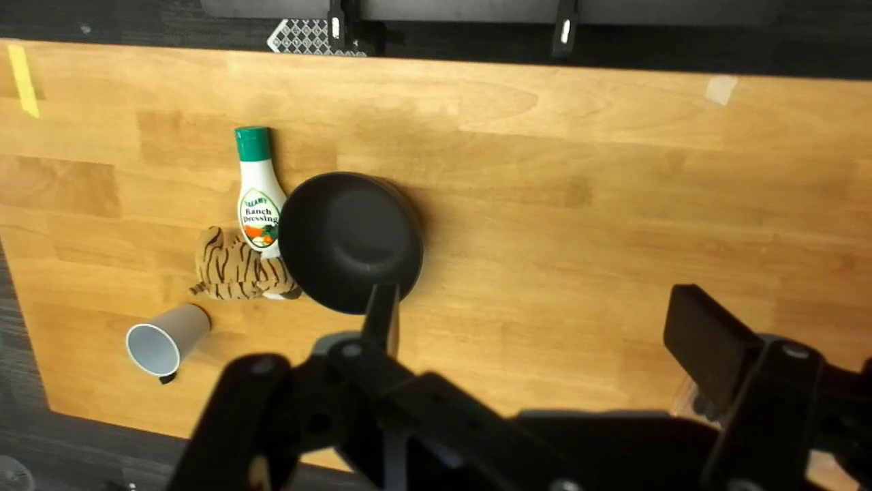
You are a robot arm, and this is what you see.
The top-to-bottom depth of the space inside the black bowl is 56 millimetres.
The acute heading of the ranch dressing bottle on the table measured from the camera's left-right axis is 84 degrees.
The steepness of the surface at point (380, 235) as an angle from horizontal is 1 degree.
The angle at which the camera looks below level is 66 degrees.
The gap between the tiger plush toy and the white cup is 97 millimetres.
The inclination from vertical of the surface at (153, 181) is 90 degrees.
